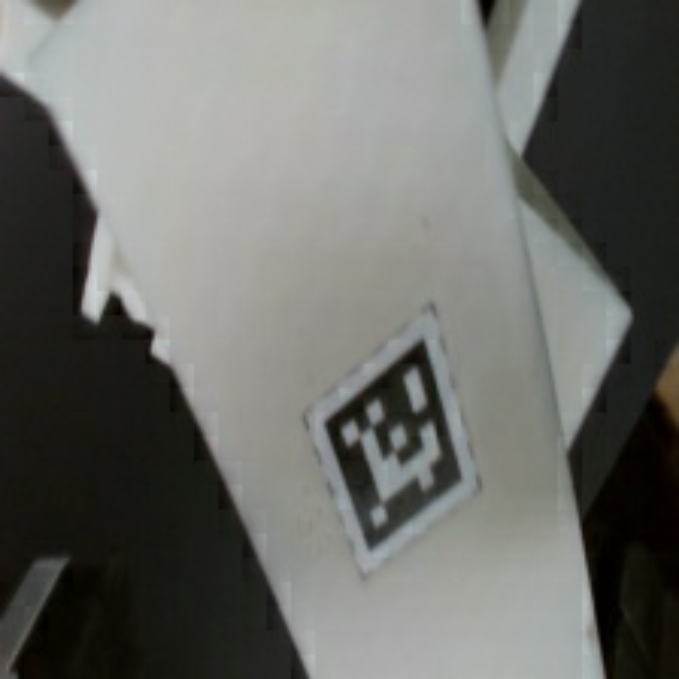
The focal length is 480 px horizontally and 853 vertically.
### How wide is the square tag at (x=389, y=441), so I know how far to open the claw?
24 millimetres

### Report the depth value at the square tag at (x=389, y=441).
85 millimetres

